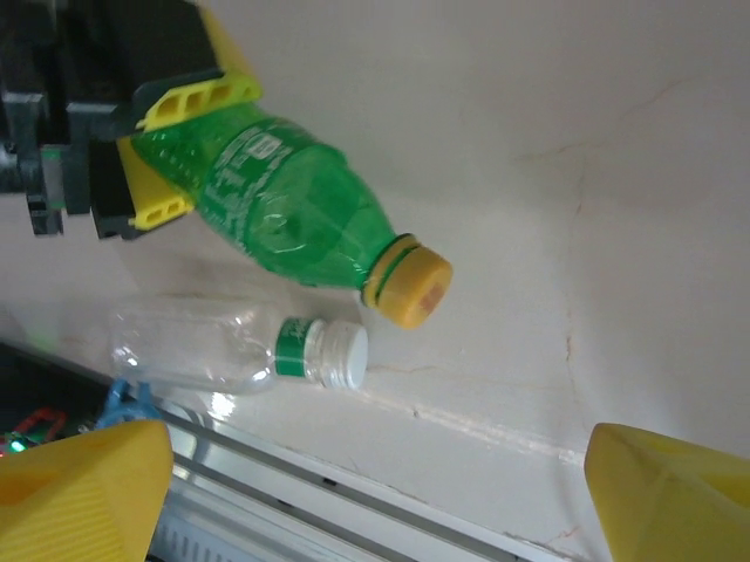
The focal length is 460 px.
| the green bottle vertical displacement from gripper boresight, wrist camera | 1.0 inches up |
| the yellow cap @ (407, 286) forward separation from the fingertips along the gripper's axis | 3.2 inches |
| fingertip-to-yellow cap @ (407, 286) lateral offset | 0.4 inches to the right |
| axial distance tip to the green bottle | 3.9 inches |
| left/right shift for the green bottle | 1.5 inches to the left |
